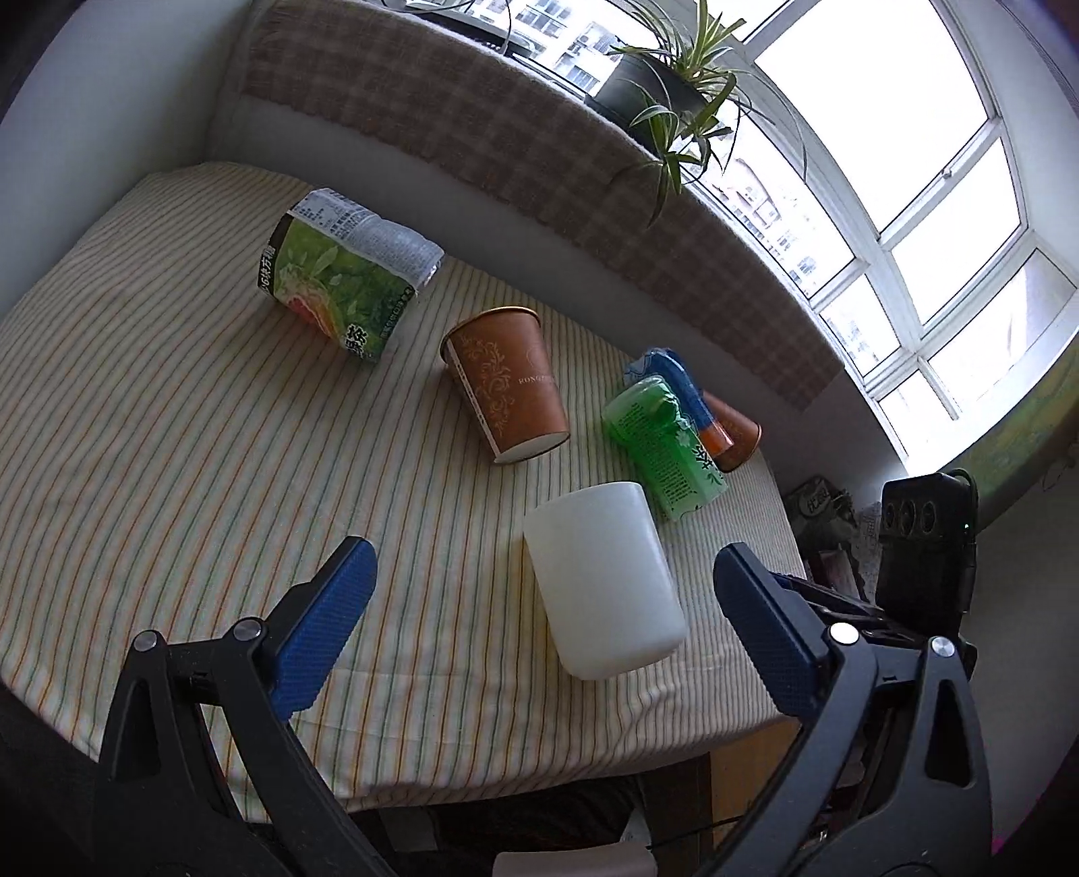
> How wide is the green-labelled bottle seen at (665, 448), so I know how far to open the claw?
For the green-labelled bottle seen at (665, 448), the width is 5.8 cm.
> Guess how far the brown paper cup seen at (506, 385) is from the lens.
Looking through the camera, the brown paper cup seen at (506, 385) is about 24.1 cm away.
> Could you check which is nearer to the camera, the white plastic cup seen at (604, 577) or the potted plant seen at (648, 81)?
The nearer to the camera, of the white plastic cup seen at (604, 577) and the potted plant seen at (648, 81), is the white plastic cup.
> Give me a length estimate for the green-labelled bottle seen at (665, 448).
End to end, the green-labelled bottle seen at (665, 448) spans about 11.2 cm.
